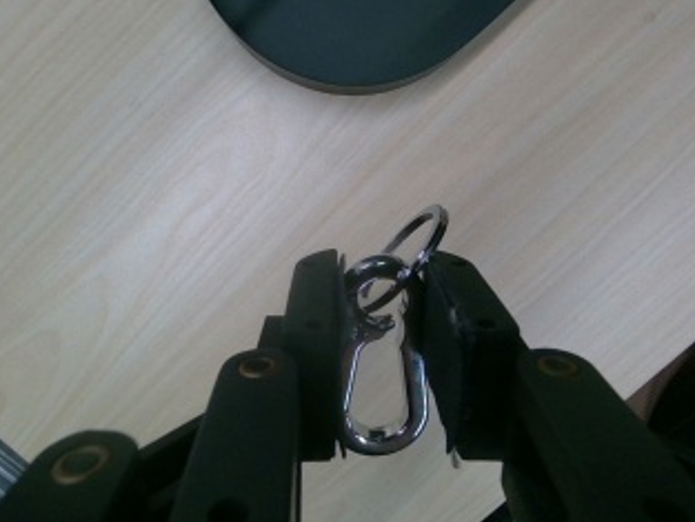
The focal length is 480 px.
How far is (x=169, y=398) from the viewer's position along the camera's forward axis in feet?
0.871

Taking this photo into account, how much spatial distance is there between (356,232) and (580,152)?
4.82 inches

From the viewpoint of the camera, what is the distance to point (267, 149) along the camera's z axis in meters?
0.244

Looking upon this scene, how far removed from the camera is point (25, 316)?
25.5cm

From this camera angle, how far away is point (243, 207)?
0.249 m

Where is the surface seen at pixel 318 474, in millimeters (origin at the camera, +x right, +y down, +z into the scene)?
(-17, 121, 273)

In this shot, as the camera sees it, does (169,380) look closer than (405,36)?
No

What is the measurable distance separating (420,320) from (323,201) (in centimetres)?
15.4

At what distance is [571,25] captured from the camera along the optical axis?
0.784 ft

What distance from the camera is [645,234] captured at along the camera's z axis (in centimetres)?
25.8

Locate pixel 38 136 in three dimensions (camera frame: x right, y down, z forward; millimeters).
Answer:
(-158, -64, 239)

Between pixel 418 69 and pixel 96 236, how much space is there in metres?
0.185

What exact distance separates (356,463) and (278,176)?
166 millimetres

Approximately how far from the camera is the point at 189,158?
9.58 inches

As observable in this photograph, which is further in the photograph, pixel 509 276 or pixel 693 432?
pixel 693 432

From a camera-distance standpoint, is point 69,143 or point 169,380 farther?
point 169,380

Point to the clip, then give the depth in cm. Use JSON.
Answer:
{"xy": [376, 378], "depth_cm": 26.6}

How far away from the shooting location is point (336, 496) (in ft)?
0.905
